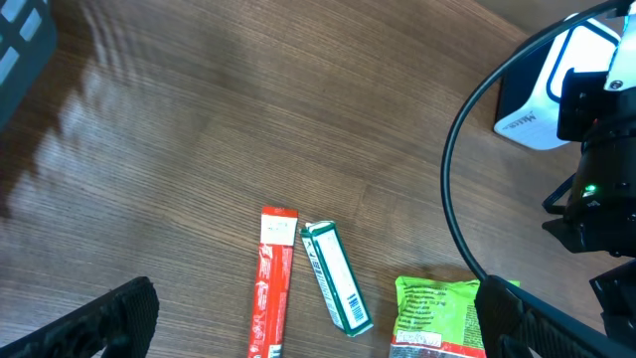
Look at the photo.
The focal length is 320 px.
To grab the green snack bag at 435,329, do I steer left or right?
right
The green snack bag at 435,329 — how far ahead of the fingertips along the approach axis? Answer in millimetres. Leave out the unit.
141
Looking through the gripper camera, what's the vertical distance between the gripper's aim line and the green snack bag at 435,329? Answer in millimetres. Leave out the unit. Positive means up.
-190
